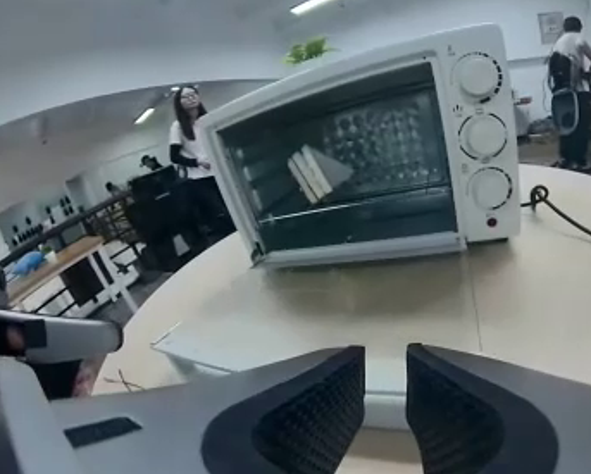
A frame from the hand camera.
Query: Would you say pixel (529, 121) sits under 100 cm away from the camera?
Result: no
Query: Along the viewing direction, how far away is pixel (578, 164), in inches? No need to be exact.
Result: about 63 in
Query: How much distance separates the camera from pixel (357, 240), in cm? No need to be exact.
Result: about 38 cm
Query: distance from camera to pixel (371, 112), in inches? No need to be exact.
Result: about 19 in
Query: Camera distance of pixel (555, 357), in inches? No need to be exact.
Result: about 5 in
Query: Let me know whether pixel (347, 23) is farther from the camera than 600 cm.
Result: no
